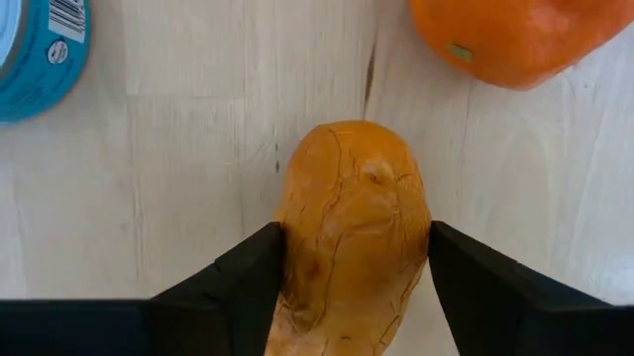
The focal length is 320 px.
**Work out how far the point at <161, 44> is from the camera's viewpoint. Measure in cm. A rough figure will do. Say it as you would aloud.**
ten centimetres

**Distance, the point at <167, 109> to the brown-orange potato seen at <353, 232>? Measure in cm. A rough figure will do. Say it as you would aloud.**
seven centimetres

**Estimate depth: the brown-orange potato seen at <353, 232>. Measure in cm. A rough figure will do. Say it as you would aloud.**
eight centimetres

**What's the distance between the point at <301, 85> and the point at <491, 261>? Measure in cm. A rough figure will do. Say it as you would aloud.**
seven centimetres

